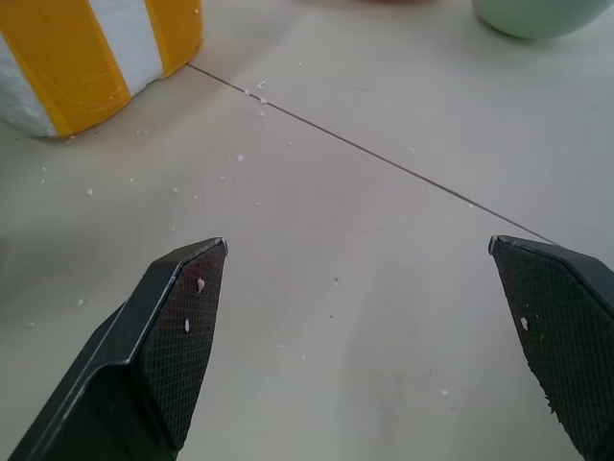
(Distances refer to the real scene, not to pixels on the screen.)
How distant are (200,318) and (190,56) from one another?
0.26m

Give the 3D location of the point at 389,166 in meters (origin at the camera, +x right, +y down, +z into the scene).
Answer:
(0.059, -0.043, 0.253)

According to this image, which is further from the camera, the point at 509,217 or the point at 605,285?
the point at 509,217

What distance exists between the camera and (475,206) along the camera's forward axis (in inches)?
9.25

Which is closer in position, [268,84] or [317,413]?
[317,413]

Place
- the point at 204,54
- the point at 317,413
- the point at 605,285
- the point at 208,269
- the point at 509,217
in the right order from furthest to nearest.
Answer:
the point at 204,54 → the point at 509,217 → the point at 317,413 → the point at 208,269 → the point at 605,285

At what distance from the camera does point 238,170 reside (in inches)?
9.64

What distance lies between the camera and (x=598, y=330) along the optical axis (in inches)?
2.47

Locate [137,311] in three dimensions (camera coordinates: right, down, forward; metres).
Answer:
(-0.028, 0.014, 0.064)

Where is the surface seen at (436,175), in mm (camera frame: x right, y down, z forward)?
(86, -36, 243)

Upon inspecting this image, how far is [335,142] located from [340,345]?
13.8cm

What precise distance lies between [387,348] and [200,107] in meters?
0.21

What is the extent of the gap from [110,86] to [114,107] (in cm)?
1.4

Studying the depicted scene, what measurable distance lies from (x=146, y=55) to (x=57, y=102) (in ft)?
0.22

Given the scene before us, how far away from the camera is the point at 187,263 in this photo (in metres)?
0.08

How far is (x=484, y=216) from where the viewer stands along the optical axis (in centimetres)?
23.1

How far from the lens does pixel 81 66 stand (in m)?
0.21

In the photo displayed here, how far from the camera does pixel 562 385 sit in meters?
0.07

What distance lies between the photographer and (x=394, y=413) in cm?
17.0

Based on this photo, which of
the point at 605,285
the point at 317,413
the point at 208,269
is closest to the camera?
the point at 605,285

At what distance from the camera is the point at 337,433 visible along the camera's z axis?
164 mm

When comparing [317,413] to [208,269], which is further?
[317,413]

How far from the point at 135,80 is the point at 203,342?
8.95 inches
